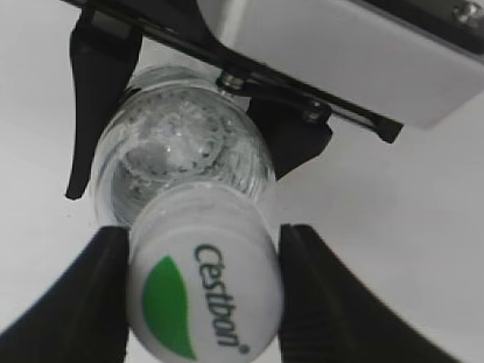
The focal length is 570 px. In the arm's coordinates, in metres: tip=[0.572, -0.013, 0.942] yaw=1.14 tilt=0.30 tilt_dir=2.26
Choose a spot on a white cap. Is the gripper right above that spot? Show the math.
White cap: pixel (204, 288)
Spot straight below the gripper: (206, 270)
Gap right in the image ~ -0.002 m
Gap up in the image ~ 0.002 m
Image right, in the arm's axes = (cos(yaw), sin(yaw)) = (cos(1.14), sin(1.14)) = (0.418, 0.909)
Image up, in the arm's axes = (-sin(yaw), cos(yaw)) = (-0.909, 0.418)
Move = gap right * image right + gap up * image up = -0.002 * (0.418, 0.909) + 0.002 * (-0.909, 0.418) = (-0.003, -0.001) m
Target = tip + move = (0.572, -0.013) + (-0.003, -0.001) = (0.569, -0.014) m
Length of the move = sqrt((-0.003)**2 + (-0.001)**2) = 0.003 m
Lined up (within 0.02 m)? 0.003 < 0.02, so yes
